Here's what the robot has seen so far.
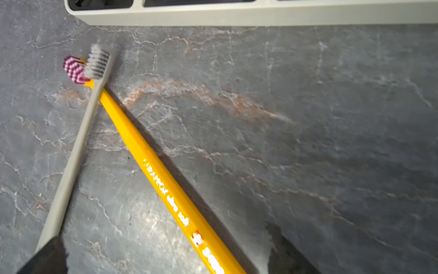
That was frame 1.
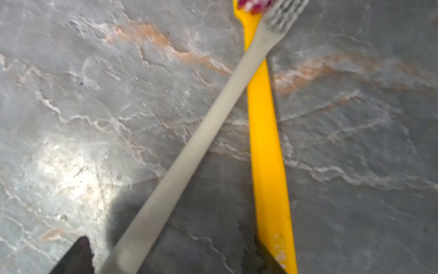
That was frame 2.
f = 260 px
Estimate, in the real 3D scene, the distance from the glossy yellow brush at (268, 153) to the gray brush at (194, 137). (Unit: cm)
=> 2.7
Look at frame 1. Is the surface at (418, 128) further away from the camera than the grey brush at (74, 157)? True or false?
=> False
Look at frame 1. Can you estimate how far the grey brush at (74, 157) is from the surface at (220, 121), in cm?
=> 10.7
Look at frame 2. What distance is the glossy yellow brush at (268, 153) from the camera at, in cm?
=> 10.1
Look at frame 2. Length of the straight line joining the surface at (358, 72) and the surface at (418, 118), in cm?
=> 2.6
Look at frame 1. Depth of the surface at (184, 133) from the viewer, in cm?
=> 15.5
